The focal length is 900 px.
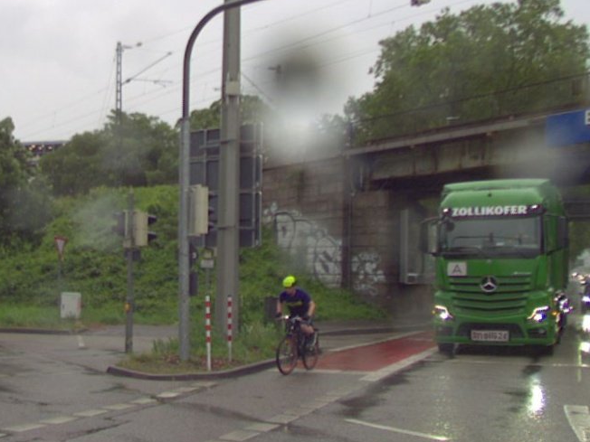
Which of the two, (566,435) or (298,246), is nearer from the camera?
(566,435)

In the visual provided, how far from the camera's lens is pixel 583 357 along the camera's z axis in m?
21.1

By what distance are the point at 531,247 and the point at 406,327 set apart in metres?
11.1

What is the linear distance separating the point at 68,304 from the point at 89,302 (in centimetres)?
383

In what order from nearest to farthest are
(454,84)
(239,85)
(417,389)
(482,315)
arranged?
(417,389) < (239,85) < (482,315) < (454,84)

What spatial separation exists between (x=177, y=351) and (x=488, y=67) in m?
50.5

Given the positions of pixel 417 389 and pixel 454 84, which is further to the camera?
pixel 454 84

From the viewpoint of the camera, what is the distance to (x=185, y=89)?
16.4 meters

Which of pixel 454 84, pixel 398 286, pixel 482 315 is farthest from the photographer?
pixel 454 84

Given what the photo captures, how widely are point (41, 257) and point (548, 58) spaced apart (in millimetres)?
33460

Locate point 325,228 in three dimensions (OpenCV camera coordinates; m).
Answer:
(1.08, 0.29, 37.28)

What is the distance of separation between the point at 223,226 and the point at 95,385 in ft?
20.8

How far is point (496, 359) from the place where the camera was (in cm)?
2029

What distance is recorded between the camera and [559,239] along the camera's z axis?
2326 centimetres

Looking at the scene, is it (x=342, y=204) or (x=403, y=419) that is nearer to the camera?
(x=403, y=419)

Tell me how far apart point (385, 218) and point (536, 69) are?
29.0 metres

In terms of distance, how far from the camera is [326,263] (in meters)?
37.1

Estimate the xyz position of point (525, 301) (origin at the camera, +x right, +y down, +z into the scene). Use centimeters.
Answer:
(468, 168, 2084)

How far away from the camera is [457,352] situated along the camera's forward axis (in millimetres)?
21099

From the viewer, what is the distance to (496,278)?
20.9 metres

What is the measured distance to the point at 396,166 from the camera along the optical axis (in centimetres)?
3598

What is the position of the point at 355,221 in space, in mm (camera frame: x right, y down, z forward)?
(2163, 52, 36426)

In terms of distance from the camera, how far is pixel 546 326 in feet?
67.6
